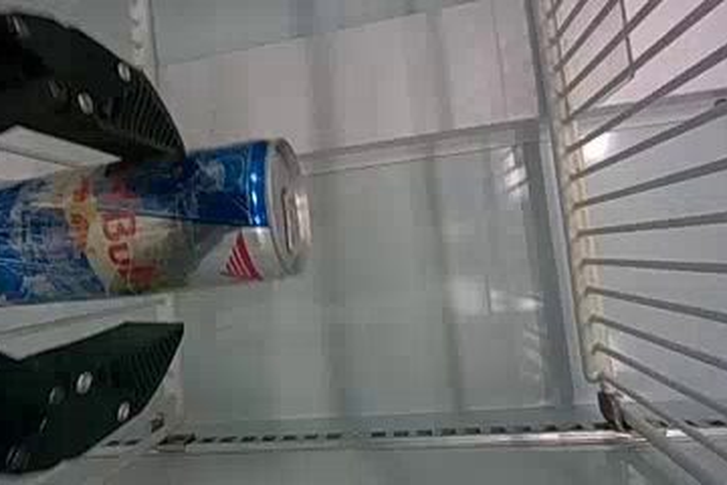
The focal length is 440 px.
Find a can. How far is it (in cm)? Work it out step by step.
Pixel: (158, 225)
Endpoints: (125, 162), (140, 294)
Size in pixels = sqrt((140 - 125)**2 + (294 - 162)**2) = 133 px
Real size ~ 4.8 cm
Depth = focal length * real size / size in pixels = 440 * 4.8 / 133 = 15.9 cm
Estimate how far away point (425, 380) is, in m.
0.300
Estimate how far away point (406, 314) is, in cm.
30.5
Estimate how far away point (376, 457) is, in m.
0.253
